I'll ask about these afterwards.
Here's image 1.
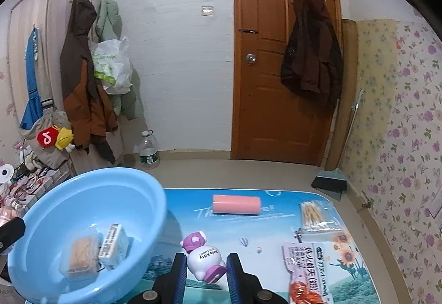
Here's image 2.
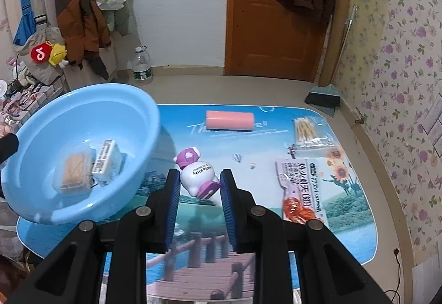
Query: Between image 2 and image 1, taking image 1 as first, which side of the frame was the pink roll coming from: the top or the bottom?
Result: the bottom
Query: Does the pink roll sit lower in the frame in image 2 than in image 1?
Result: no
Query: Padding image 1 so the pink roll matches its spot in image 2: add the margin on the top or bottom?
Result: bottom
